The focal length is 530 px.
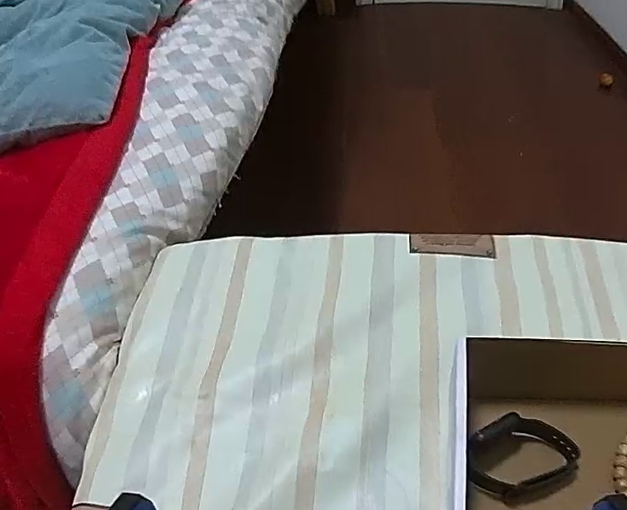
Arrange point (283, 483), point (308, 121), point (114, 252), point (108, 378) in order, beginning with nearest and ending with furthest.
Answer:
point (283, 483)
point (108, 378)
point (114, 252)
point (308, 121)

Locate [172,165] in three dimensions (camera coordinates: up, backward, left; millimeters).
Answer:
(105, -575, 160)

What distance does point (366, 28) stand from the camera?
6.414 feet

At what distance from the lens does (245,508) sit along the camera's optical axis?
0.31 meters

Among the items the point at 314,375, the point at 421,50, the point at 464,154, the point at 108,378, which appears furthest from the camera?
the point at 421,50

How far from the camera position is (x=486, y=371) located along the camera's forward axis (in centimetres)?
31.6

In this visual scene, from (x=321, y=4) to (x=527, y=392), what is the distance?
2.13m

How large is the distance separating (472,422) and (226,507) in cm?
17.5

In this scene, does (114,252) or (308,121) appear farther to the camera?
(308,121)

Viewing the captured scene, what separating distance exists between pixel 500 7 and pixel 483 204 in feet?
4.75

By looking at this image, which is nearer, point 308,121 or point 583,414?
point 583,414

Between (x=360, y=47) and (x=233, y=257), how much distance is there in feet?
5.17

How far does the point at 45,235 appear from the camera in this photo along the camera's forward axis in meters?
0.45

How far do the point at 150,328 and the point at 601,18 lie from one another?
6.760 ft

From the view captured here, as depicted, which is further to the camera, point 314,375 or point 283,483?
point 314,375

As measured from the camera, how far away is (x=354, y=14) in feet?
6.86

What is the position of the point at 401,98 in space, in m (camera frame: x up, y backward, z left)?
(0.477, -1.517, -0.254)

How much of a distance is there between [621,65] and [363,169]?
1.13m

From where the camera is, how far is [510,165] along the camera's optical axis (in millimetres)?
1245

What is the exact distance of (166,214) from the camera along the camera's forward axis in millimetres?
530

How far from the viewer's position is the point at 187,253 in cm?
48.4

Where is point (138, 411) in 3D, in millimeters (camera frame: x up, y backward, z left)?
(-114, -369, 135)

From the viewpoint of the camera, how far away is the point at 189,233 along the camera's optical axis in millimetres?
549
